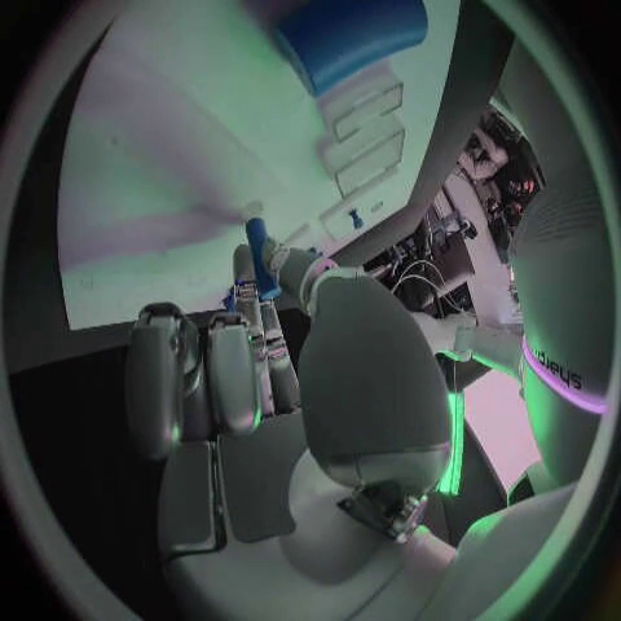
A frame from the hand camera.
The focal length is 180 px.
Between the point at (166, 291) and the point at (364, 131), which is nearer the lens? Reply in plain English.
Pretty sure it's the point at (364, 131).
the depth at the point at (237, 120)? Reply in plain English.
I'd estimate 6.9 cm.
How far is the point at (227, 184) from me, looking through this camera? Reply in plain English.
The depth is 10.3 cm.
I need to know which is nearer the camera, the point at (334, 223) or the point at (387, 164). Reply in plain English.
I'd say the point at (387, 164).
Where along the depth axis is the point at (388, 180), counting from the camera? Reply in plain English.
Its depth is about 19.0 cm.
